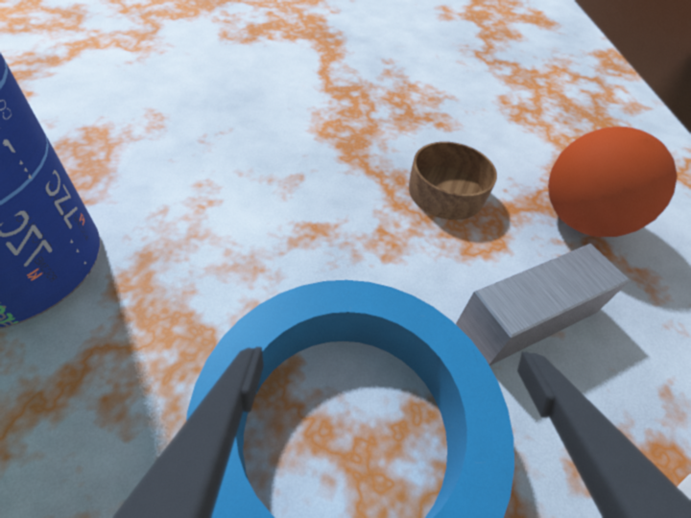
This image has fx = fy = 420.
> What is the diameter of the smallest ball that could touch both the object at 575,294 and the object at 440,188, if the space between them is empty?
5.2 cm.
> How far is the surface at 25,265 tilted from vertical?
0 degrees.
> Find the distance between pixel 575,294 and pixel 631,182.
6.5 cm.
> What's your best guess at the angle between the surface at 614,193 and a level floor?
64 degrees.
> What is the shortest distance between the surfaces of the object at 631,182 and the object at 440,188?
2.7 cm.
